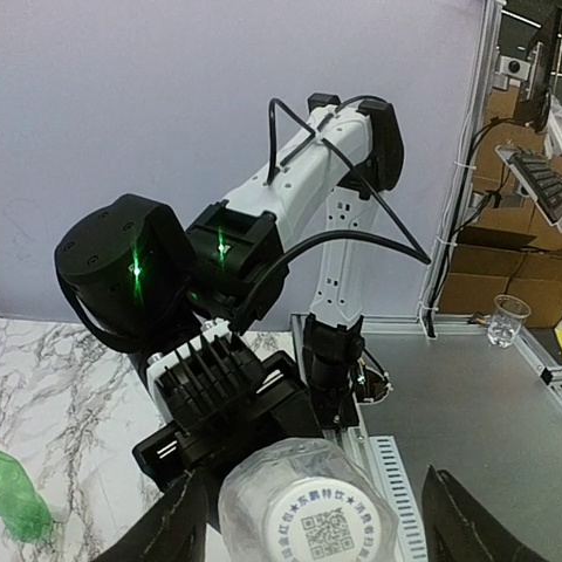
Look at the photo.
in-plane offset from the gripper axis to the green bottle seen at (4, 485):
left by 31.2 centimetres; down by 21.0 centimetres
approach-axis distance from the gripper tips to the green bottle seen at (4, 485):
10.9 centimetres
